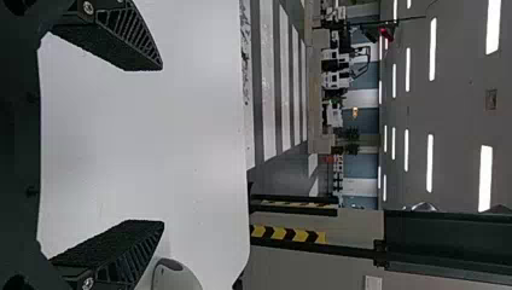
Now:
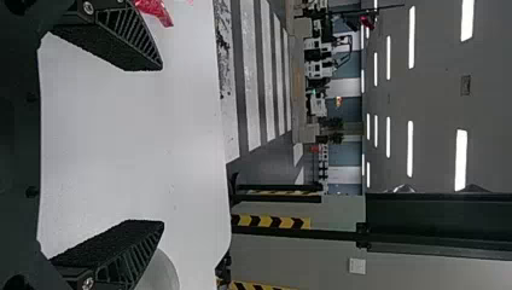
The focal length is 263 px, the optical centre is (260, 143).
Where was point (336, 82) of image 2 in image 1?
[353, 93]
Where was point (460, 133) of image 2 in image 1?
[484, 149]
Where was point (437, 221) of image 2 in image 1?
[462, 243]
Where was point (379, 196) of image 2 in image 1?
[399, 213]
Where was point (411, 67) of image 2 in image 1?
[431, 78]
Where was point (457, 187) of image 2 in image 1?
[481, 207]
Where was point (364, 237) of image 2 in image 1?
[382, 255]
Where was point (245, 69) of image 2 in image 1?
[263, 80]
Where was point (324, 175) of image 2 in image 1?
[338, 187]
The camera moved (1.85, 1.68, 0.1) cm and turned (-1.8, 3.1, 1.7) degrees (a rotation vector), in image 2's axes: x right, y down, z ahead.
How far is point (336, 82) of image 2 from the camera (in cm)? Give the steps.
Same point in image 1: (353, 93)
Lens distortion: small
Corrected for the turn = (353, 93) rotated by (1.8, -3.1, -1.7) degrees = (336, 83)
Shift in y = 83 - 82 = 1 px, too small to triangulate
Depth ≈ 1351.3 cm
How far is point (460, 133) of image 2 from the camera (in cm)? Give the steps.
Same point in image 1: (484, 149)
Lens distortion: small
Corrected for the turn = (484, 149) rotated by (1.8, -3.1, -1.7) degrees = (460, 134)
Shift in y = 134 - 133 = 1 px, too small to triangulate
Depth ≈ 349.7 cm
